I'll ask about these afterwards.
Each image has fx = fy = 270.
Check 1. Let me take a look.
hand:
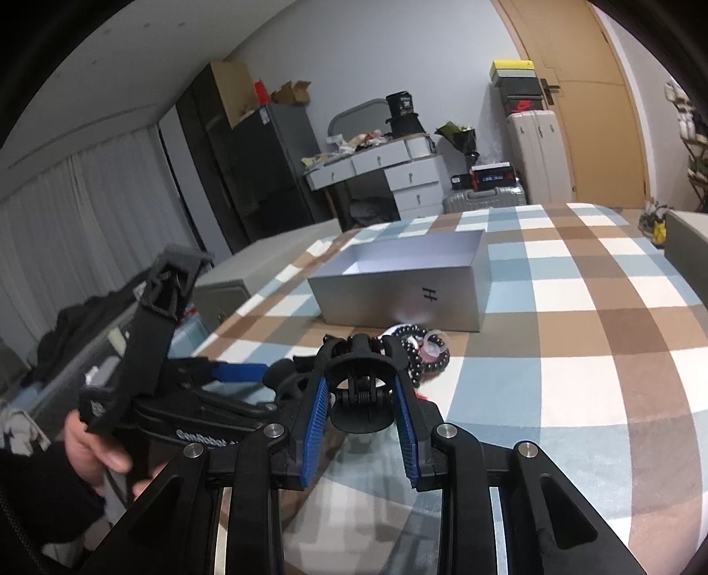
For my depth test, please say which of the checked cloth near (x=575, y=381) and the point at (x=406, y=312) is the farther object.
the point at (x=406, y=312)

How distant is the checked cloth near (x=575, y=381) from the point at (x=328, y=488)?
~18.1 cm

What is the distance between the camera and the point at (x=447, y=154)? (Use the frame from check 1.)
~171.3 cm

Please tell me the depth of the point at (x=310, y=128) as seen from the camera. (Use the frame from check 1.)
~202.0 cm

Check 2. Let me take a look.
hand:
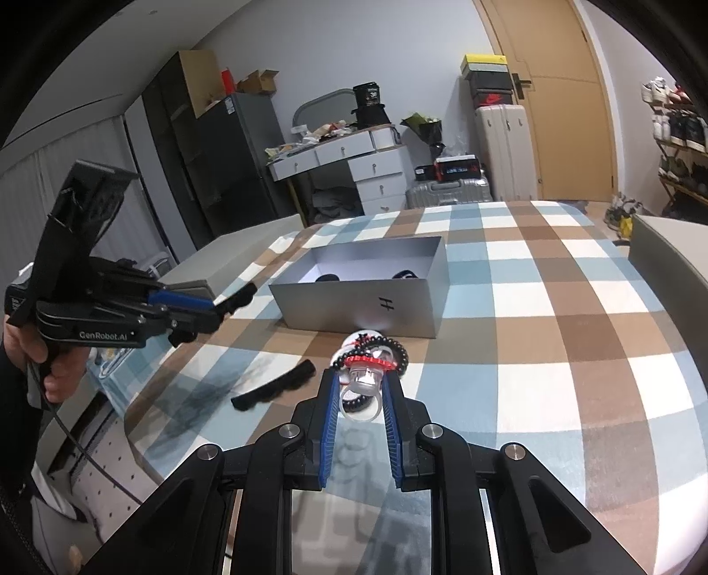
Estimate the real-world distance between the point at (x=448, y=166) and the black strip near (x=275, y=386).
~139.2 cm

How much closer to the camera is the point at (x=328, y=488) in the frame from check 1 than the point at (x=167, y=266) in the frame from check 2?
133.7 cm

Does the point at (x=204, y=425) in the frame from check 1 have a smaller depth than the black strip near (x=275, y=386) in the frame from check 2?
yes

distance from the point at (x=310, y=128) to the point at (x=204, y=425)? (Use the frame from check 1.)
~254.8 cm

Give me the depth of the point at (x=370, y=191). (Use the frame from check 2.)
~169.1 cm

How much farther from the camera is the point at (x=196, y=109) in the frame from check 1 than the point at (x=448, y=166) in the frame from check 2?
60.3 cm

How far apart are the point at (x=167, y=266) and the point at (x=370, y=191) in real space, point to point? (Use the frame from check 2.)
~146.4 cm

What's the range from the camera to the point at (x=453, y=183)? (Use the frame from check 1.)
~140.2 cm

